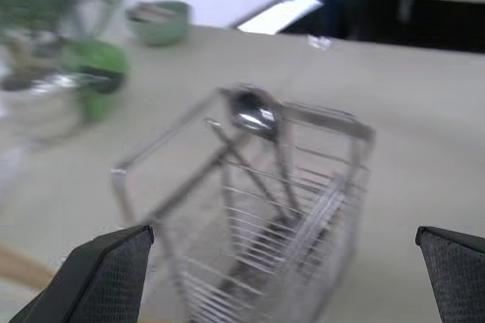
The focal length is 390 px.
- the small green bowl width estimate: 5 inches.
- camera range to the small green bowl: 30 inches.
